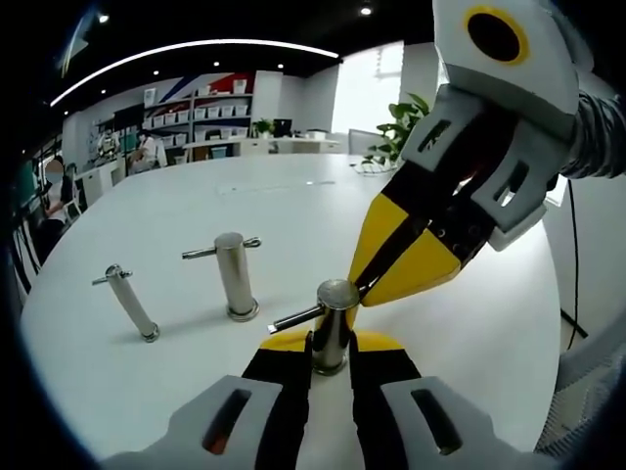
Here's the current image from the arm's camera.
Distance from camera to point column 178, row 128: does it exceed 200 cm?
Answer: Yes.
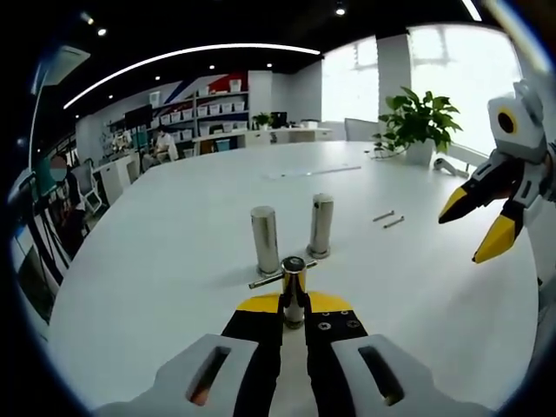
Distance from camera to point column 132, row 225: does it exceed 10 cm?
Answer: Yes.
